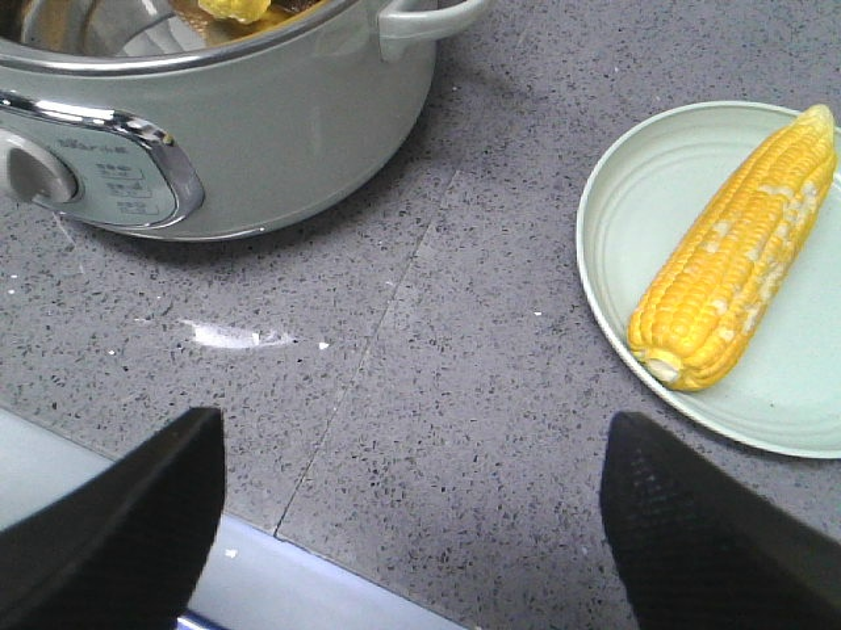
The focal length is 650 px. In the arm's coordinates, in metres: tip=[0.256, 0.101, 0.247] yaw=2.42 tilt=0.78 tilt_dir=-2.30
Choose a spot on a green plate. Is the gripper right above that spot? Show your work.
Green plate: pixel (659, 176)
Where the gripper would land: (413, 528)
Offset right in the picture: about 0.132 m
Offset up in the picture: about 0.186 m
Picture right, in the arm's axes = (cos(yaw), sin(yaw)) = (cos(2.42), sin(2.42)) = (-0.751, 0.661)
Picture up, in the arm's axes = (-sin(yaw), cos(yaw)) = (-0.661, -0.751)
Move = offset right * picture right + offset up * picture up = 0.132 * (-0.751, 0.661) + 0.186 * (-0.661, -0.751) = (-0.222, -0.052) m
New position = tip + move = (0.256, 0.101) + (-0.222, -0.052) = (0.034, 0.049) m
Length of the move = sqrt((-0.222)^2 + (-0.052)^2) = 0.228 m
Lined up (within 0.02 m)? 0.228 >= 0.02, so no
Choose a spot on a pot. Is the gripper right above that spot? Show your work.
Pot: pixel (159, 121)
Where the gripper would land: (413, 528)
Offset right in the picture: about -0.100 m
Offset up in the picture: about 0.136 m
Picture right, in the arm's axes = (cos(yaw), sin(yaw)) = (cos(2.42), sin(2.42)) = (-0.751, 0.661)
Picture up, in the arm's axes = (-sin(yaw), cos(yaw)) = (-0.661, -0.751)
Move = offset right * picture right + offset up * picture up = -0.100 * (-0.751, 0.661) + 0.136 * (-0.661, -0.751) = (-0.015, -0.168) m
New position = tip + move = (0.256, 0.101) + (-0.015, -0.168) = (0.241, -0.067) m
Length of the move = sqrt((-0.015)^2 + (-0.168)^2) = 0.169 m
Lined up (within 0.02 m)? 0.169 >= 0.02, so no
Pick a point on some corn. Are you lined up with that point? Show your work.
Corn: pixel (693, 322)
Where the gripper would land: (413, 528)
Offset right in the picture: about 0.118 m
Offset up in the picture: about 0.084 m
Picture right, in the arm's axes = (cos(yaw), sin(yaw)) = (cos(2.42), sin(2.42)) = (-0.751, 0.661)
Picture up, in the arm's axes = (-sin(yaw), cos(yaw)) = (-0.661, -0.751)
Move = offset right * picture right + offset up * picture up = 0.118 * (-0.751, 0.661) + 0.084 * (-0.661, -0.751) = (-0.144, 0.015) m
New position = tip + move = (0.256, 0.101) + (-0.144, 0.015) = (0.112, 0.116) m
Length of the move = sqrt((-0.144)^2 + 0.015^2) = 0.145 m
Lined up (within 0.02 m)? 0.145 >= 0.02, so no
